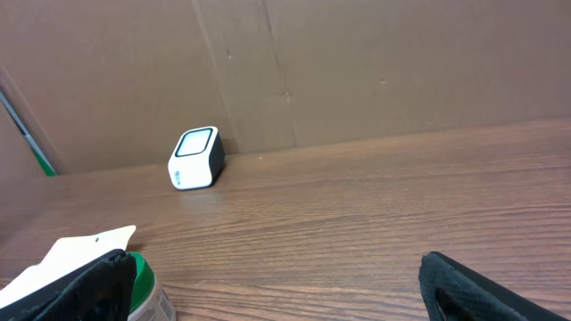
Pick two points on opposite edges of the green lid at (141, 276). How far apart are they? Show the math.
Physical size ≈ 4.4 cm
Opposite edges: (141, 255), (141, 302)
Apparent size = 302 − 255 = 47 px
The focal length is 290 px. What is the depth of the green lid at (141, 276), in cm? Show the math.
Distance from the camera = focal length × physical size / apparent size = 290 × 4.4 / 47 = 27.1 cm
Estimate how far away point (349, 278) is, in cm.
31.0
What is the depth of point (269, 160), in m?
0.632
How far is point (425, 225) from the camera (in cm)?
35.2
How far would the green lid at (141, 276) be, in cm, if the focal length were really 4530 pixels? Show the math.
Distance from the camera = focal length × physical size / apparent size = 4530 × 4.4 / 47 = 424.1 cm
